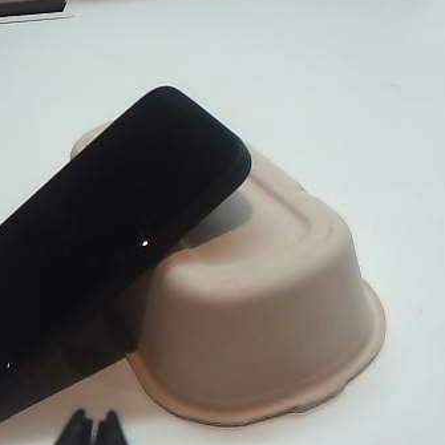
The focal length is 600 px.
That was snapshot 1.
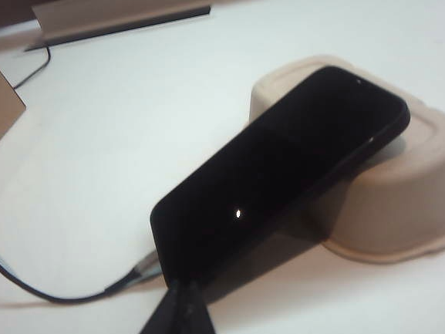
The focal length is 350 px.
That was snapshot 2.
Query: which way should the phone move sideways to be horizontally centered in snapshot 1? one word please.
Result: right
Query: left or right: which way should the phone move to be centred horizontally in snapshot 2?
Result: left
